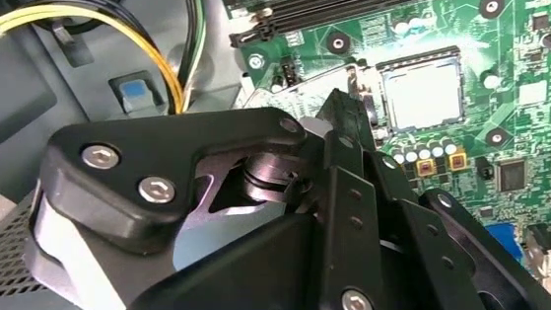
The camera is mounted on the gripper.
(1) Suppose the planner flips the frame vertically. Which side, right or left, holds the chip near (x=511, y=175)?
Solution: right
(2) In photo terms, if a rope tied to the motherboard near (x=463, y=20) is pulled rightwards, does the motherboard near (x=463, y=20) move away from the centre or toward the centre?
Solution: away from the centre
